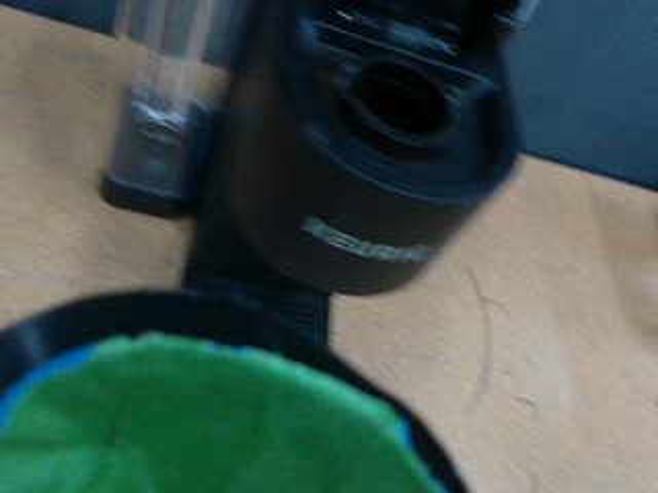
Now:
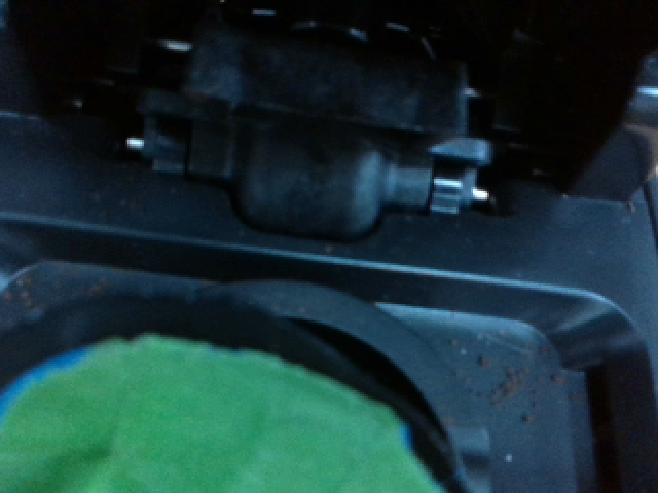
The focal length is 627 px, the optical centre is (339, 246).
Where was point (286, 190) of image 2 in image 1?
[388, 24]
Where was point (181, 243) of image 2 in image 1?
[356, 35]
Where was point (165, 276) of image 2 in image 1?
[344, 49]
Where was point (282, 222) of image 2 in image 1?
[385, 35]
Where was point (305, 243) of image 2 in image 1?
[392, 43]
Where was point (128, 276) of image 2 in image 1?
[333, 47]
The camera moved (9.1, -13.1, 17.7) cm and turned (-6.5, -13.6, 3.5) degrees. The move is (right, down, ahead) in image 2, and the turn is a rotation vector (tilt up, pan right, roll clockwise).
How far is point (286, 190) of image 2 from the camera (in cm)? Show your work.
In image 1: (388, 24)
Lens distortion: small
Corrected for the turn = (388, 24) rotated by (6.5, 13.6, -3.5) degrees = (532, -81)
Parallax in y = -81 - 190 = -271 px
Pixels from centre = -81 - 246 = -327 px
Depth = (focal length · move down - pixels from centre · move ahead) / parallax = (627 · (-13.1) - (-327) · 17.7) / (-271) = (-8213.7 - (-5787.9)) / (-271) = -2425.8 / (-271) = 9.0 cm
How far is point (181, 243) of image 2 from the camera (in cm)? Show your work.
In image 1: (356, 35)
Lens distortion: small
Corrected for the turn = (356, 35) rotated by (6.5, 13.6, -3.5) degrees = (497, -62)
Parallax in x = 497 - 181 = 316 px
Pixels from centre = 497 - 339 = 158 px
Depth = (focal length · move right - pixels from centre · move ahead) / parallax = (627 · 9.1 - 158 · 17.7) / 316 = (5705.7 - 2796.6) / 316 = 2909.1 / 316 = 9.2 cm
